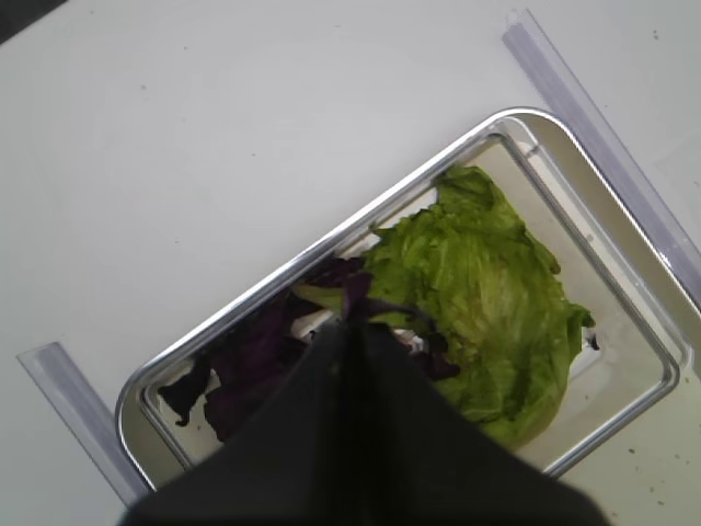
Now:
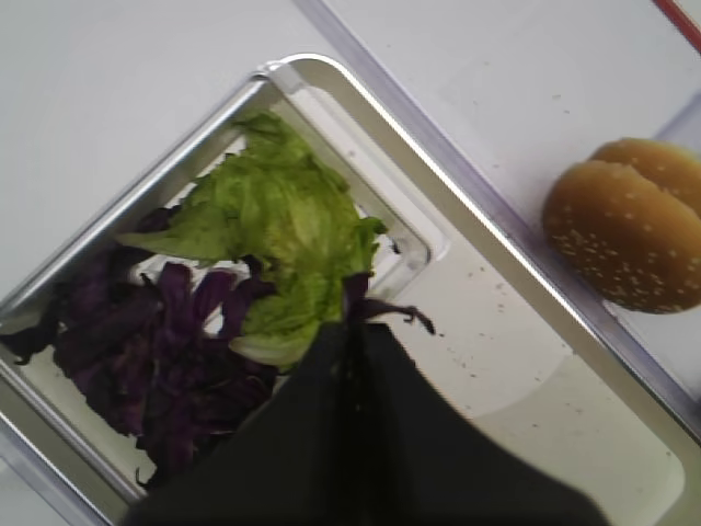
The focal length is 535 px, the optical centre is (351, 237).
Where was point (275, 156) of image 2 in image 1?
[476, 219]
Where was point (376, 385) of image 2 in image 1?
on the gripper
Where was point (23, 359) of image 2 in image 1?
[183, 419]
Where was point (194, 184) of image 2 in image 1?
[377, 237]
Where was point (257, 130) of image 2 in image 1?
[457, 186]
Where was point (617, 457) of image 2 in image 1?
out of view
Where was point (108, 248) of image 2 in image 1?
[284, 300]
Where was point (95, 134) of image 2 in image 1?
[276, 166]
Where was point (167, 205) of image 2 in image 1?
[343, 255]
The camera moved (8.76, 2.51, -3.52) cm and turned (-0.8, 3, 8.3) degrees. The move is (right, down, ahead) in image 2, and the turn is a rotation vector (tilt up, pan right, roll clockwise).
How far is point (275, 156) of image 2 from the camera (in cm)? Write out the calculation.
Match in image 1: (476, 219)
Lens distortion: small
With the camera's turn undone = (476, 219) rotated by (0.8, -3, -8.3) degrees = (443, 196)
Shift in x = 443 - 275 = 168 px
Pixels from centre = 443 - 351 = 92 px
Depth = (focal length · move right - pixels from centre · move ahead) / shift = (535 · 8.76 - 92 · (-3.52)) / 168 = (4686.6 - (-323.84)) / 168 = 5010.44 / 168 = 29.8 cm
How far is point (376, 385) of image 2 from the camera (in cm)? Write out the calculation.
Match in image 1: it moves with the camera, so can't triangulate
Estimated depth ≈ 8.9 cm
